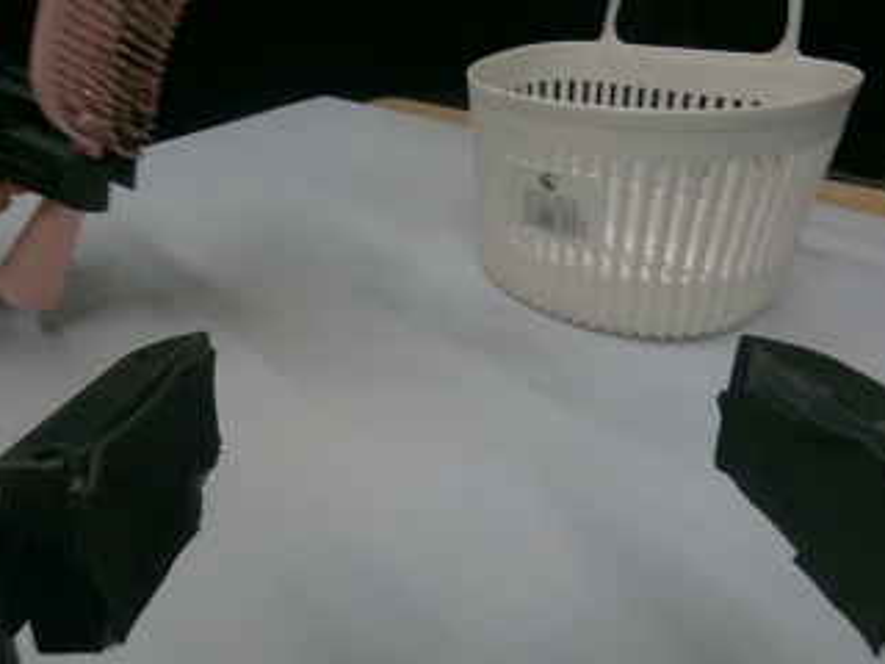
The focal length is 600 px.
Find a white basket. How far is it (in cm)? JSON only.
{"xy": [656, 148], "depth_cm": 21.6}
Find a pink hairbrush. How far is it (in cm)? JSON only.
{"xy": [103, 40], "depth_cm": 20.5}
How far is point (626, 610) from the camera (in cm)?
16.6
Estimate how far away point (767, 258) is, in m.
0.250
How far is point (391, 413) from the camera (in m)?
0.241
